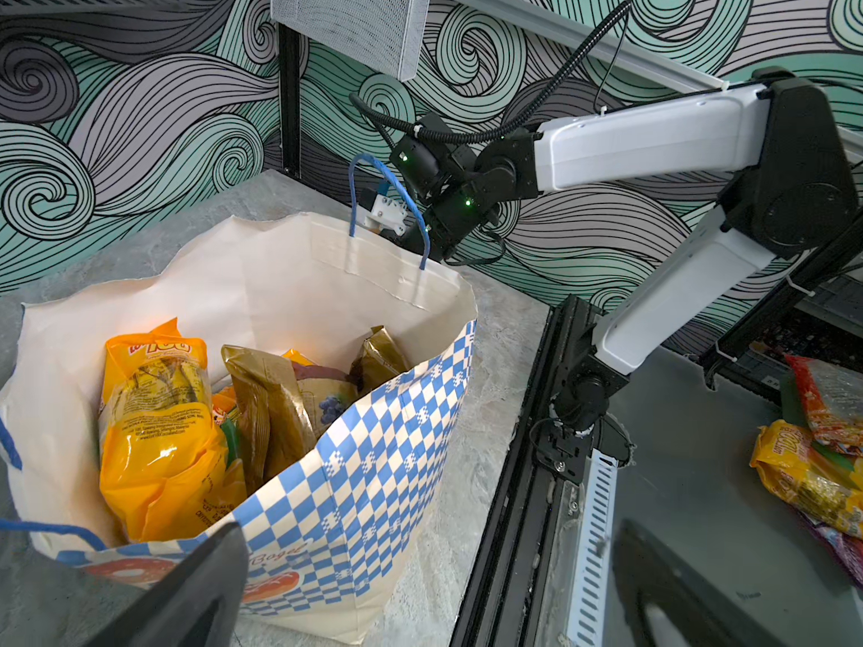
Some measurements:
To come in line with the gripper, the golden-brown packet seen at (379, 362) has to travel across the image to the right.
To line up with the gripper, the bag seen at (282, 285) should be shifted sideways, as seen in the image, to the right.
